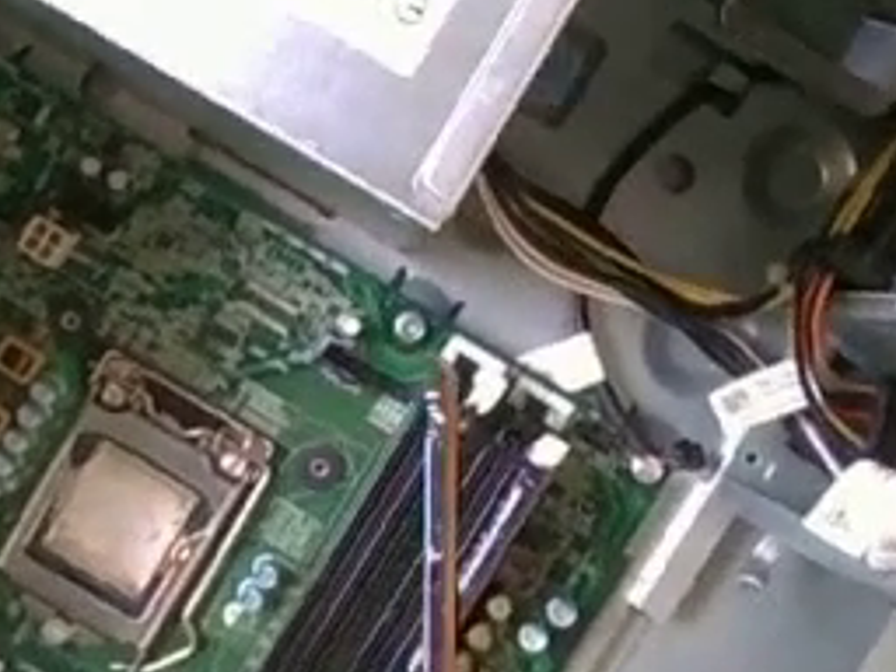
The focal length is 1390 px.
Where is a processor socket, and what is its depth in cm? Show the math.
Position in the image: (155, 481)
Edges: (67, 614), (197, 398)
Size in the image = sqrt((197 - 67)^2 + (614 - 398)^2) = 252 px
Actual size ≈ 6.6 cm
Depth = focal length * actual size / size in the image = 1390 * 6.6 / 252 = 36.4 cm
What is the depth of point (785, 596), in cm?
38.4
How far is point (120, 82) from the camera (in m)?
0.36
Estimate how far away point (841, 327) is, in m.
0.33
